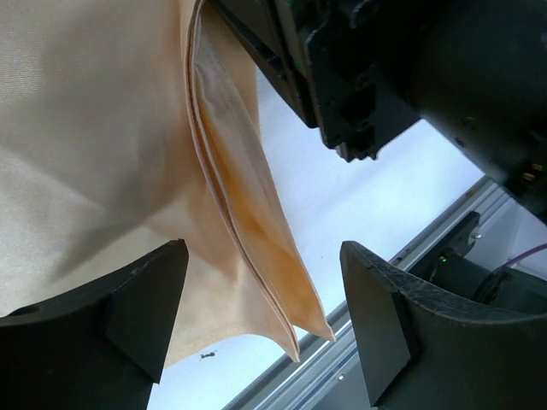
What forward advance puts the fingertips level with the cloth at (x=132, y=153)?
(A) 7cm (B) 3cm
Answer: B
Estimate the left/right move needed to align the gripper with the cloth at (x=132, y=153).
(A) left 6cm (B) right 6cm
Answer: A
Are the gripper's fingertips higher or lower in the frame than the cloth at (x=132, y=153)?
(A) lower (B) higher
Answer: A
